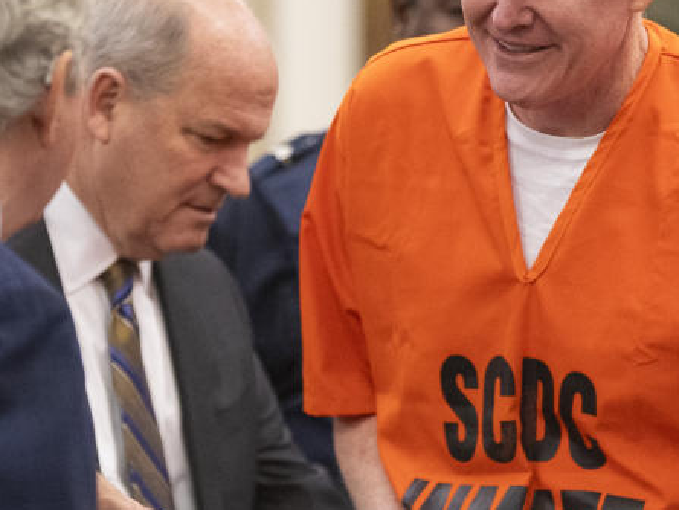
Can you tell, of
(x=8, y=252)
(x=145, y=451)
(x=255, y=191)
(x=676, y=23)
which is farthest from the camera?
(x=676, y=23)

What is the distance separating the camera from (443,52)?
4597mm

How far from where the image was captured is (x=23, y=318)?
324 cm

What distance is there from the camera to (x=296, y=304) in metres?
6.31

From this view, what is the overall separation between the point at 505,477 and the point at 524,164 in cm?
38

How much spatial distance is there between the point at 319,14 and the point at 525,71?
7445mm

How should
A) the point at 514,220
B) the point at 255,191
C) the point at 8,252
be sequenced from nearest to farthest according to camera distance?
the point at 8,252, the point at 514,220, the point at 255,191

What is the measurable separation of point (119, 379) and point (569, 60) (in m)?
1.26

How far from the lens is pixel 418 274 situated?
4.39 metres

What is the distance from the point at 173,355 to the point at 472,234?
108 cm

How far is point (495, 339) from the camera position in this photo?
4246 millimetres

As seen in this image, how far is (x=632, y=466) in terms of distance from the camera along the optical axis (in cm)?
406

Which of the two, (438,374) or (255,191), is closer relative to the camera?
(438,374)

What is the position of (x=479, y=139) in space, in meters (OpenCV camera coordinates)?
(0.17, -0.14, 4.38)

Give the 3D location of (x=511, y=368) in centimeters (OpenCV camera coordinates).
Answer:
(20, 13, 421)

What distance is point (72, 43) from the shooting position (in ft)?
12.0

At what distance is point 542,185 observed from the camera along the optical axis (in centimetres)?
427

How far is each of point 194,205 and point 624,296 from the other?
55.7 inches

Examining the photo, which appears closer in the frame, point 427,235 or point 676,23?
point 427,235

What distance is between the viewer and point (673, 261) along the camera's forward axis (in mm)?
4023

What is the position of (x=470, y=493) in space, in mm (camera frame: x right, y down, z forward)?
(157, 287, 4273)

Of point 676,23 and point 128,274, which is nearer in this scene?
point 128,274

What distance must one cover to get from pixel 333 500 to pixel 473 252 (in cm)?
148
